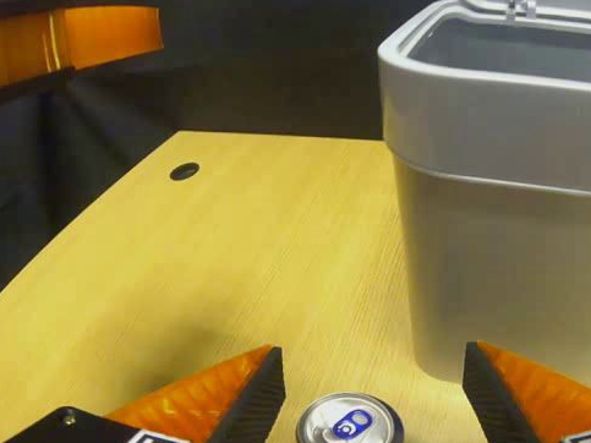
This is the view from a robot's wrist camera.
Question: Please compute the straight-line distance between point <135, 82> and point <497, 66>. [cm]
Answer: It's about 58.7 cm.

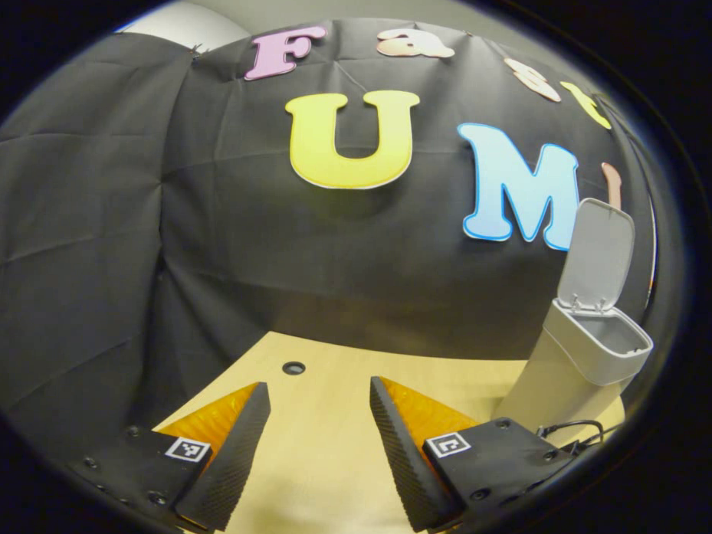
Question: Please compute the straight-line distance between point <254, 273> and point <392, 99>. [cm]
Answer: It's about 64.6 cm.

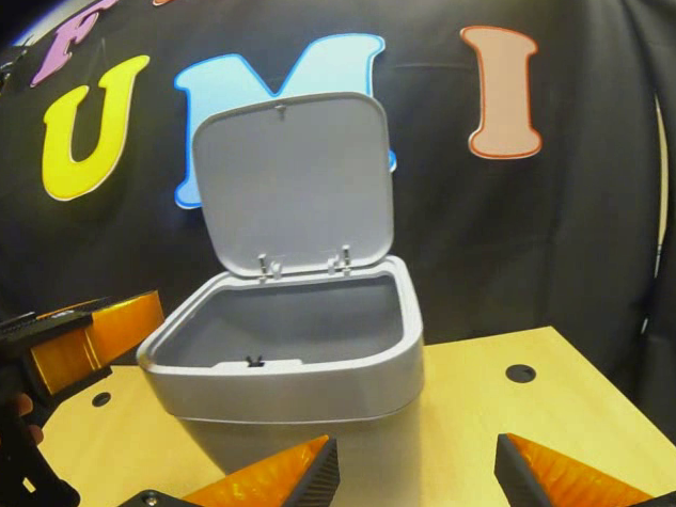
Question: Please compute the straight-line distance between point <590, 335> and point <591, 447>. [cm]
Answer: It's about 41.2 cm.

